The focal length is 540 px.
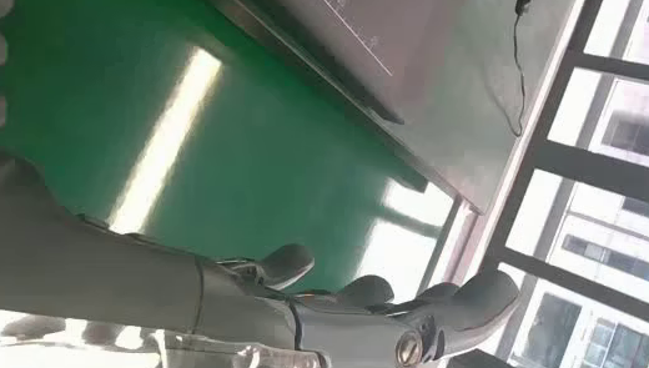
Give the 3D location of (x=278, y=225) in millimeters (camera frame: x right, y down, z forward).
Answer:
(-38, 35, 473)

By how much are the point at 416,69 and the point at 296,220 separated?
170 mm

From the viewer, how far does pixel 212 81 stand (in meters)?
0.366

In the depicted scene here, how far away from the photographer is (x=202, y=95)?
14.36 inches

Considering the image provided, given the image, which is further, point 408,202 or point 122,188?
point 408,202

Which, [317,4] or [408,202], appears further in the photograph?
[408,202]

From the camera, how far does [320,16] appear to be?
0.331m

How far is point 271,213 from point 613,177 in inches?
124.41

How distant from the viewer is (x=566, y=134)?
3.290 meters

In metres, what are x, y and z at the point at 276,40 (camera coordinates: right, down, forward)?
(-0.032, -0.096, 0.359)

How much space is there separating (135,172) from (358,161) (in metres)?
0.236

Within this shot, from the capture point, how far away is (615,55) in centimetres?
331.1

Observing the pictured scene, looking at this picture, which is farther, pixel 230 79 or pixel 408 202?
pixel 408 202

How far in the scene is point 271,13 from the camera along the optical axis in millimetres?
329

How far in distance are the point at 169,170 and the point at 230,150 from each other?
0.168 ft

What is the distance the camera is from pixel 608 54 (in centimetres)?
330.2

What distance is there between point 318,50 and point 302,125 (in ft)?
0.324

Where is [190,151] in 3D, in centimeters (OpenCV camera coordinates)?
(-9.0, -2.3, 37.4)

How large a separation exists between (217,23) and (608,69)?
11.699 feet

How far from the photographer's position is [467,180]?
685 mm

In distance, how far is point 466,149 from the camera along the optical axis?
0.643 m
